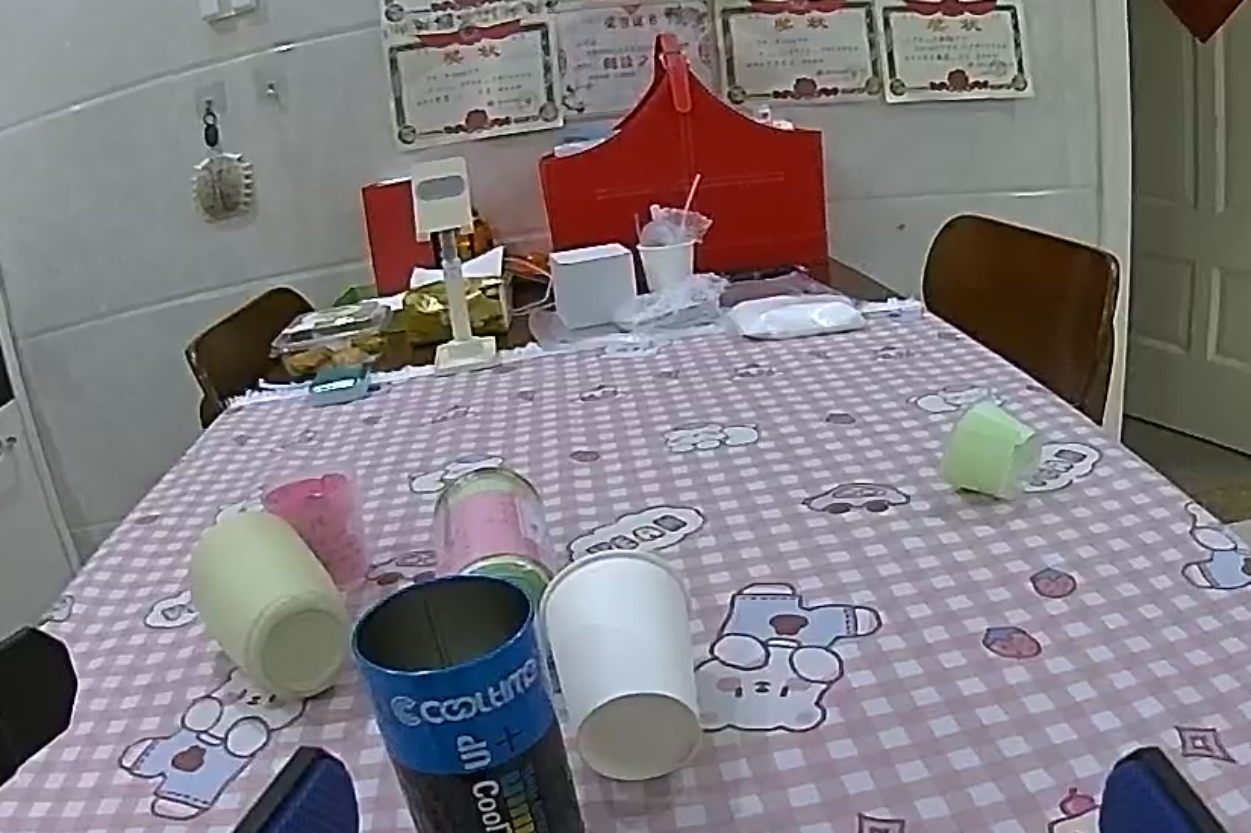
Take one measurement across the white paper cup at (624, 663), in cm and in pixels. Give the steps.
Actual span ≈ 10.5 cm
Edge pixels: (605, 555), (646, 780)
Apparent span = √((646 − 605)² + (780 − 555)²) = 229 px
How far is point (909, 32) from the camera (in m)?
1.461
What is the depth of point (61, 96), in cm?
122.7
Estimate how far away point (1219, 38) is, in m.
2.003
